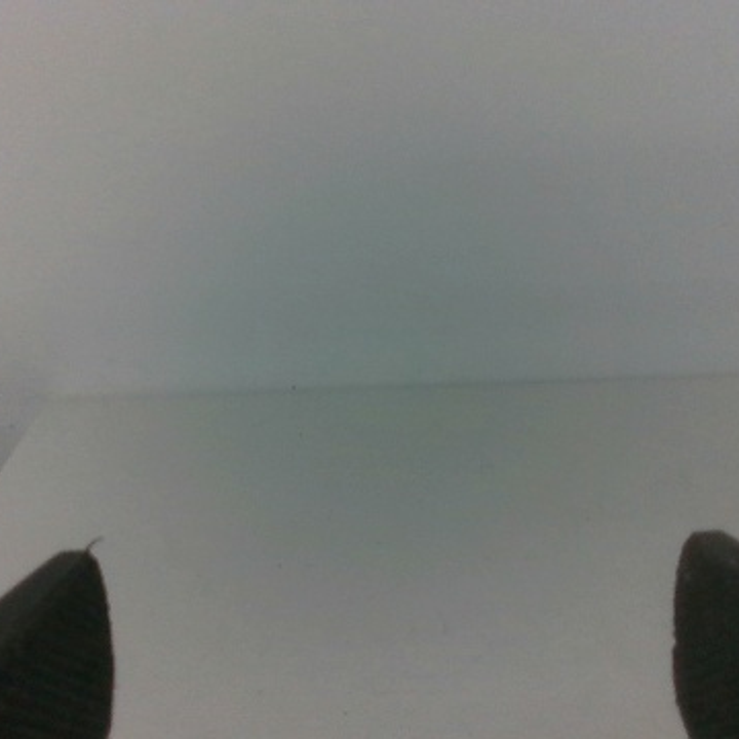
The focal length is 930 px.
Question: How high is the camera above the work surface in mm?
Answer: roughly 276 mm

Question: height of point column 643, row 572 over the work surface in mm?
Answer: roughly 0 mm

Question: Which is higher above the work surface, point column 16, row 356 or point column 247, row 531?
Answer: point column 16, row 356

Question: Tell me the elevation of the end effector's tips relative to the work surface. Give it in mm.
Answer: roughly 201 mm

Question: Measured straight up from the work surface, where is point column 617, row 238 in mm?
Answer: roughly 99 mm

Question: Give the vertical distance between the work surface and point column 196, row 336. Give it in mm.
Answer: roughly 41 mm

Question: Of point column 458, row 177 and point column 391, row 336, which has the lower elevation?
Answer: point column 391, row 336

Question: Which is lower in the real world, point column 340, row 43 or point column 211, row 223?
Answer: point column 211, row 223

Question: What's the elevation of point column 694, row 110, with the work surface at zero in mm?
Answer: roughly 180 mm

